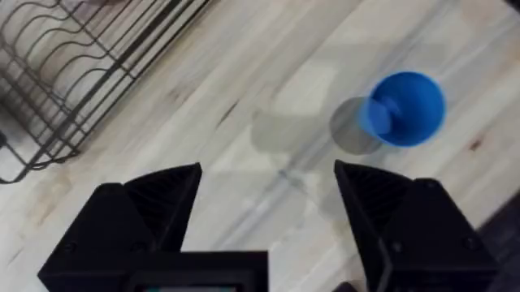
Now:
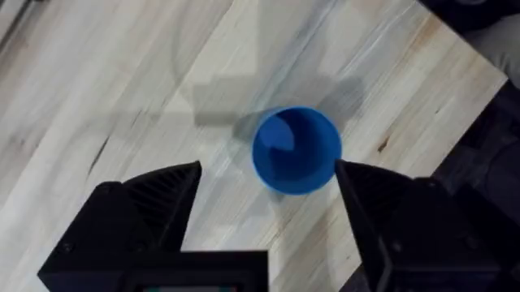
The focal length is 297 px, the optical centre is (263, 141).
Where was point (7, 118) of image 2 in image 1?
[172, 76]
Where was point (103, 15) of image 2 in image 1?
[257, 10]
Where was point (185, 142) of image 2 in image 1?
[297, 113]
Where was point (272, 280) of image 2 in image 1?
[350, 257]
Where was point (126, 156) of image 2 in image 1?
[248, 118]
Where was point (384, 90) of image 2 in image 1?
[483, 93]
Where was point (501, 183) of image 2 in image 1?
out of view
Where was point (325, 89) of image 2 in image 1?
hidden
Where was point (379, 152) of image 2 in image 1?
[473, 150]
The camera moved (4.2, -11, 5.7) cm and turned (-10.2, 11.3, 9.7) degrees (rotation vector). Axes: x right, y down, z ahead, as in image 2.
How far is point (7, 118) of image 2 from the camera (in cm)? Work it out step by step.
Same point in image 1: (172, 76)
Lens distortion: small
Without the rotation = (172, 76) rotated by (10.2, -11.3, -9.7) degrees = (79, 33)
Disparity in y = 33 - 118 = -85 px
Pixels from centre = 33 - 141 = -108 px
Depth = (focal length · move down - pixels from centre · move ahead) / disparity = (297 · (-11) - (-108) · 5.7) / (-85) = (-3267 - (-615.6)) / (-85) = -2651.4 / (-85) = 31.2 cm
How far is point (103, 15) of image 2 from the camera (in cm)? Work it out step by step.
Same point in image 1: (257, 10)
Lens distortion: small
Without the rotation = (257, 10) rotated by (10.2, -11.3, -9.7) degrees = (163, -56)
Disparity in y = -56 - 15 = -71 px
Pixels from centre = -56 - 141 = -197 px
Depth = (focal length · move down - pixels from centre · move ahead) / disparity = (297 · (-11) - (-197) · 5.7) / (-71) = (-3267 - (-1122.9)) / (-71) = -2144.1 / (-71) = 30.2 cm
